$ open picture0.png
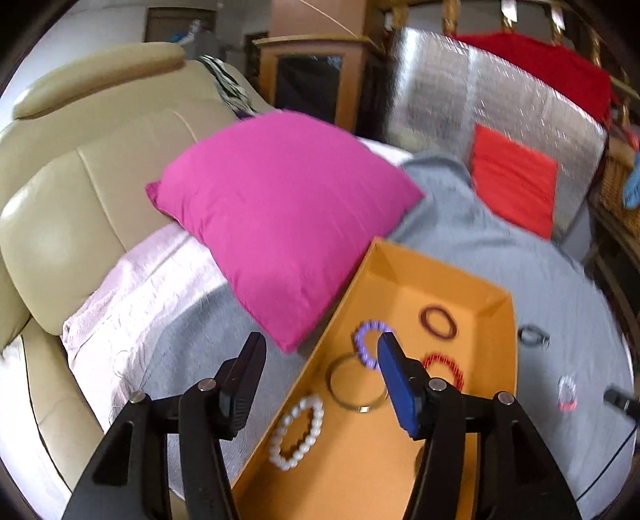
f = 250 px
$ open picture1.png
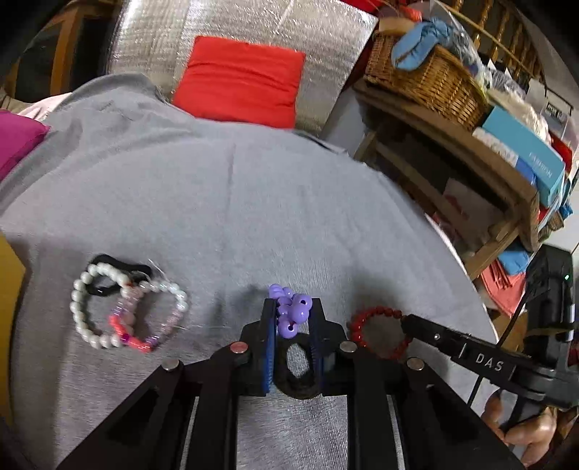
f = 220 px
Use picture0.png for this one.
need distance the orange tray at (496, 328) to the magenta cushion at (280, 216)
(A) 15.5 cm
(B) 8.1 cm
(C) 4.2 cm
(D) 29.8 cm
D

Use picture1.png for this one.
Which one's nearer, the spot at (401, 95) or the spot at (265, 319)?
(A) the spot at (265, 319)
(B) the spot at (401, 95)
A

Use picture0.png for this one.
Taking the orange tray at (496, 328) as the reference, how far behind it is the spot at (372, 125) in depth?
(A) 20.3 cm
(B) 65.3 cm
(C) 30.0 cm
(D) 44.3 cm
B

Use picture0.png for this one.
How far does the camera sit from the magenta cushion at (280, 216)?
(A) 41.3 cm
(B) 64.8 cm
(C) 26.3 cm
C

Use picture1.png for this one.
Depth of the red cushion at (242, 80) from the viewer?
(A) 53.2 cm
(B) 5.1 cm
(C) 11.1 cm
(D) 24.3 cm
A

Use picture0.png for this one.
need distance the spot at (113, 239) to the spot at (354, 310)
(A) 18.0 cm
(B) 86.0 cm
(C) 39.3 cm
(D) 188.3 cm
C

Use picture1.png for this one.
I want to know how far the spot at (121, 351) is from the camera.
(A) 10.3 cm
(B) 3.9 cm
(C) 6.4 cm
A

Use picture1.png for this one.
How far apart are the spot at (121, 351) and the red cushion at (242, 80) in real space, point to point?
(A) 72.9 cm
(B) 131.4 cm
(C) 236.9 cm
A

